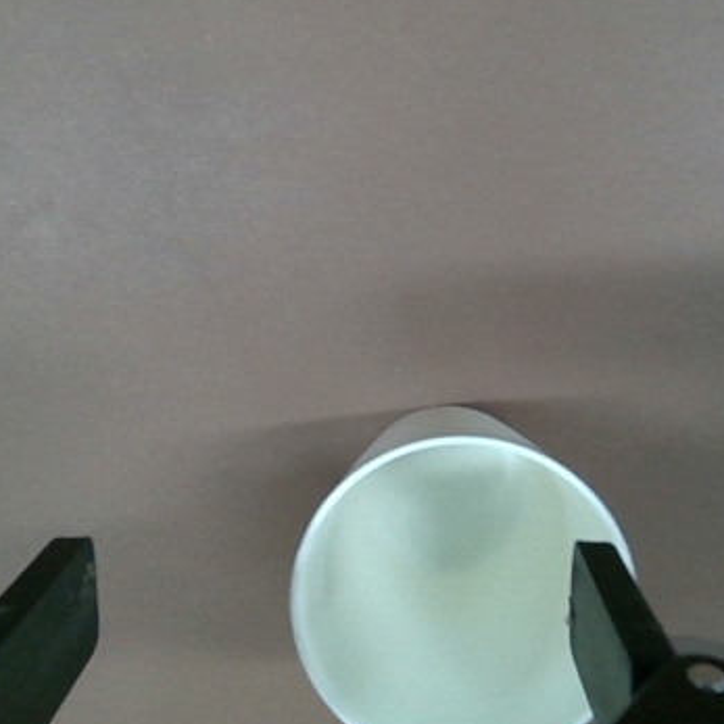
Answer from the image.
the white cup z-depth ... 25.4 cm
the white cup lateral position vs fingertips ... 2.5 cm to the right
